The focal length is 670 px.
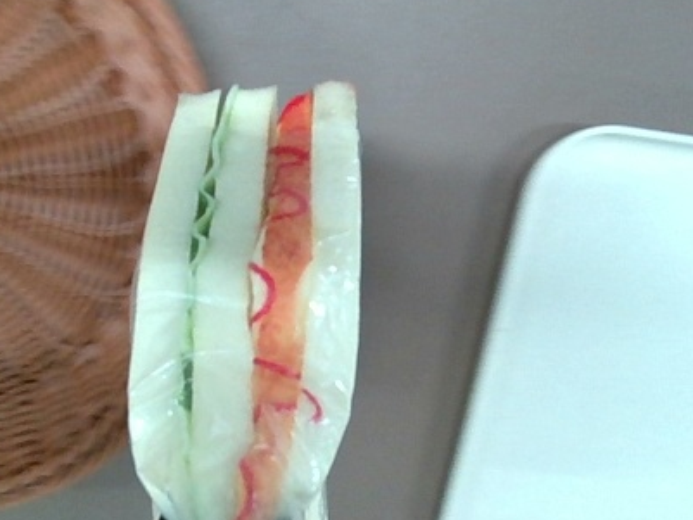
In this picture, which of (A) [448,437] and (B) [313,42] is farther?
(A) [448,437]

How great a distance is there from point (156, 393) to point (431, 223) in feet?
0.70

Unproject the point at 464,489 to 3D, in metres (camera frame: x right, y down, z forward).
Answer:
(0.063, 0.124, 0.362)

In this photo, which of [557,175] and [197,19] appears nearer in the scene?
[197,19]

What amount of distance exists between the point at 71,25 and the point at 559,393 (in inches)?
11.26

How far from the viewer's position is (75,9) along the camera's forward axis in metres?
0.26

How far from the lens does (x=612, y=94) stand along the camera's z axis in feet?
1.01

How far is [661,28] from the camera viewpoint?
301 millimetres

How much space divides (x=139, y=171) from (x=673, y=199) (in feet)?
0.80

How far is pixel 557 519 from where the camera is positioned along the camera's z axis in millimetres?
374

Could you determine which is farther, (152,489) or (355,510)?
(355,510)

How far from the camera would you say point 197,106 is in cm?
16.0

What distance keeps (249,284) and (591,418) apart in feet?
0.93

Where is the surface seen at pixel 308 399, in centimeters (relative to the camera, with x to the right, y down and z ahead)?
(-0.7, 2.6, 12.4)

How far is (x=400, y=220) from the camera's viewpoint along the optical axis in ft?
1.04

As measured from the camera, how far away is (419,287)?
1.075 feet

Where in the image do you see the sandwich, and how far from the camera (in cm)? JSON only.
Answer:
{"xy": [244, 368], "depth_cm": 12.2}

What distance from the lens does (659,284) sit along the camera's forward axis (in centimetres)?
33.6
